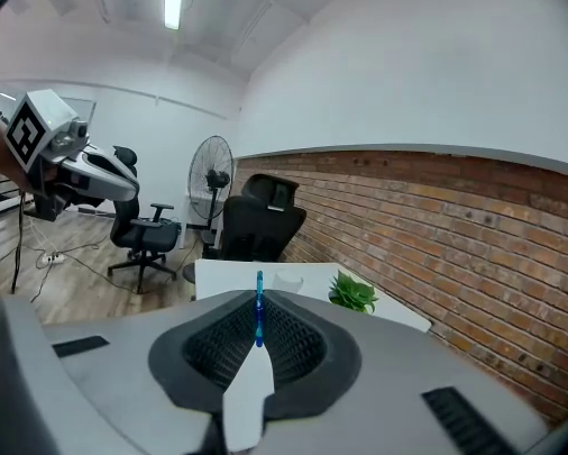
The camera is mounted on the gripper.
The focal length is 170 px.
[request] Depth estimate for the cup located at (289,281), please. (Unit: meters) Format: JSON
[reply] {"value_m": 0.506}
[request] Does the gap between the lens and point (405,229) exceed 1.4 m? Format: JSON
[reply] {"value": false}
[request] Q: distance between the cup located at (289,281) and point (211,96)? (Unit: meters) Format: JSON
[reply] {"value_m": 3.153}
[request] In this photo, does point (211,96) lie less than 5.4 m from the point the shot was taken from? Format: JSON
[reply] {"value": true}
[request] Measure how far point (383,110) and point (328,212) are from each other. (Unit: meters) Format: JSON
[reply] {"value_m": 0.685}
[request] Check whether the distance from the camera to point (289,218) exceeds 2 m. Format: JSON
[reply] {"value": false}
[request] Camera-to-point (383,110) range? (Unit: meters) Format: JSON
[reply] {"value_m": 0.697}
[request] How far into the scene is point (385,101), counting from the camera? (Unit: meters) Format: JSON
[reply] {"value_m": 0.678}
